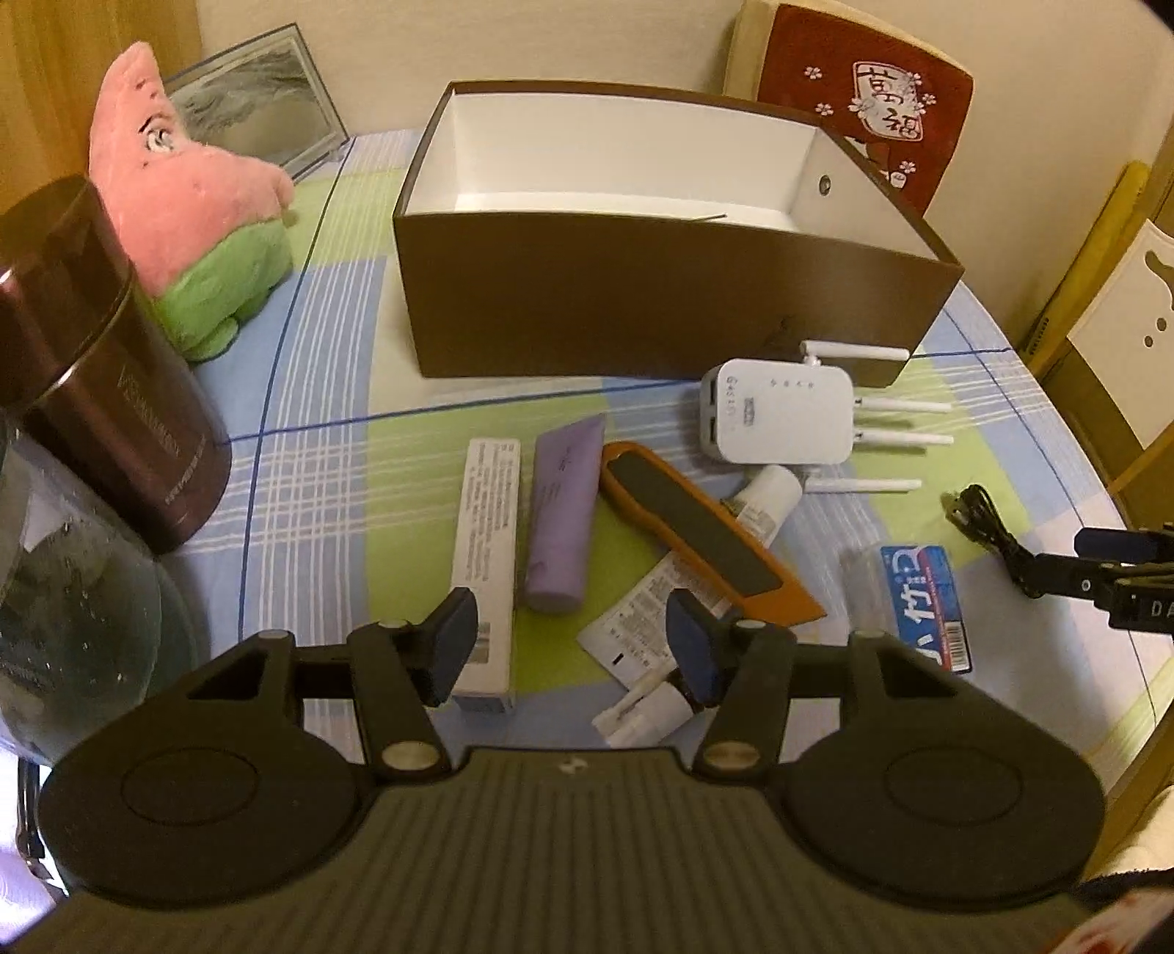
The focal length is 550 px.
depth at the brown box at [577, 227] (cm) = 25
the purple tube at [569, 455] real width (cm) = 3
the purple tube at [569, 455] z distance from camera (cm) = 29
